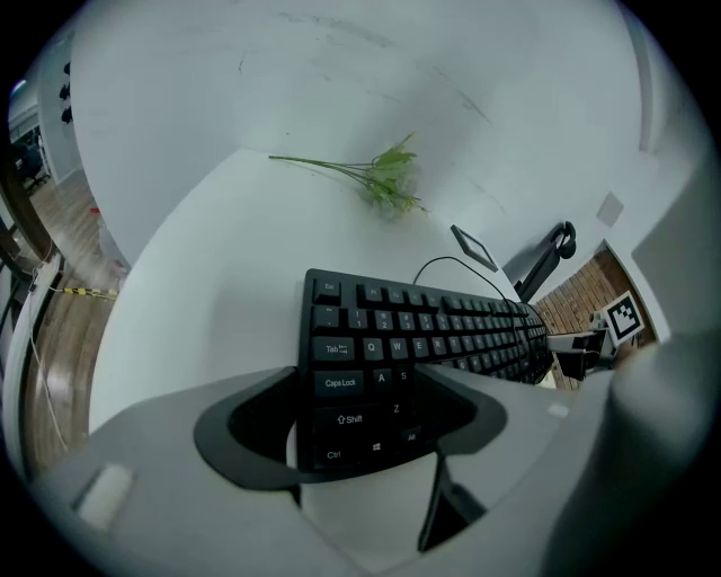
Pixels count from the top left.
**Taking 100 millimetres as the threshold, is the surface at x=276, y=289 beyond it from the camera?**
yep

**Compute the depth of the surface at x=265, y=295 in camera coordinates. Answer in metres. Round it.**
about 0.13 metres

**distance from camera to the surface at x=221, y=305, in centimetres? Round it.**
about 11 centimetres

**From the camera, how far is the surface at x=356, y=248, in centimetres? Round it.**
about 21 centimetres

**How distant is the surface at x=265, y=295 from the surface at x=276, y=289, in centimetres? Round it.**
about 1 centimetre

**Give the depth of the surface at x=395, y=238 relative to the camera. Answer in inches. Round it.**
about 11 inches

